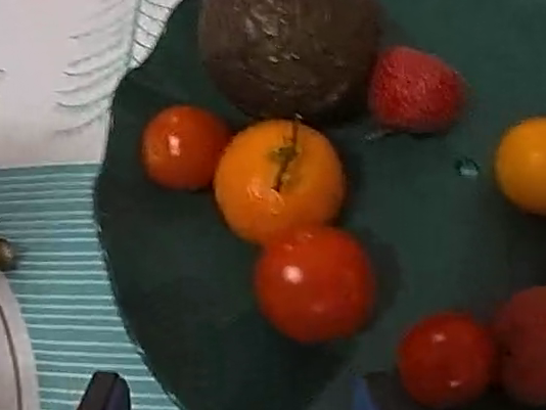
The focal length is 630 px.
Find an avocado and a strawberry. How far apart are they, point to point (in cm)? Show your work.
Avocado: pixel (290, 43), depth ≈ 18.6 cm
Strawberry: pixel (415, 90), depth ≈ 19.4 cm
Gap in the image plane ≈ 4.3 cm
Depth gap = 19.4 - 18.6 = 0.8 cm
Total distance = √(gap in the image plane² + depth gap²) = √(4.3² + 0.8²) = 4.4 cm
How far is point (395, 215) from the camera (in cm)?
20.1
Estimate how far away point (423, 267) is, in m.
0.191
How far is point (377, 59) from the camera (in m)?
0.199
